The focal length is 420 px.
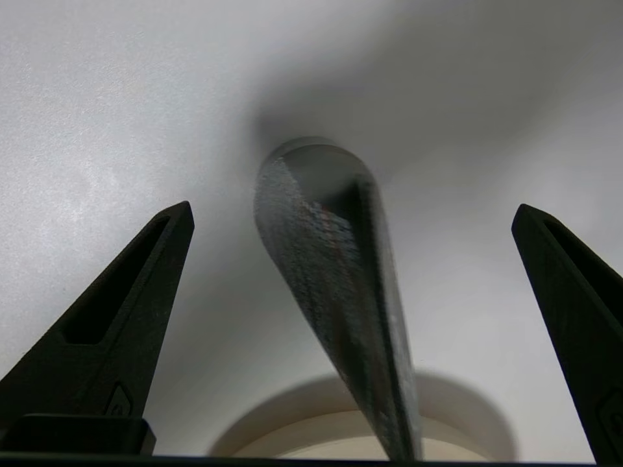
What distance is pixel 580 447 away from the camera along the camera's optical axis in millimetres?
291

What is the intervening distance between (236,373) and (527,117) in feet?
0.638

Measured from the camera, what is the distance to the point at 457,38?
182mm

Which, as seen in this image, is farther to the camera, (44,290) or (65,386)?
(44,290)

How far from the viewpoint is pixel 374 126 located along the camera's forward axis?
0.189 meters

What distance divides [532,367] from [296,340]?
0.490ft

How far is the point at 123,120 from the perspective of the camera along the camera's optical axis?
173 mm

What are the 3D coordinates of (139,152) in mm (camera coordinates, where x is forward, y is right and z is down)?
(178, -72, -34)

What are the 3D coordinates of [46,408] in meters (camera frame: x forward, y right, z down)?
(0.065, -0.041, 0.027)

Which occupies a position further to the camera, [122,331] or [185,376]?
[185,376]

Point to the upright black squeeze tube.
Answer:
(331, 259)

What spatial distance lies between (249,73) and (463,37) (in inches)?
3.66

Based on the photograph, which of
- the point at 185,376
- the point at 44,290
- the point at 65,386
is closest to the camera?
the point at 65,386

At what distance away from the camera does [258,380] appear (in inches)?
9.02

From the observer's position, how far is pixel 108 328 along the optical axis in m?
0.085

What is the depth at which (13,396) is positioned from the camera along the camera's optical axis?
67mm

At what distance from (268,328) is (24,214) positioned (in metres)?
0.122

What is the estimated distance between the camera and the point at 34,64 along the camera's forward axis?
0.161 m
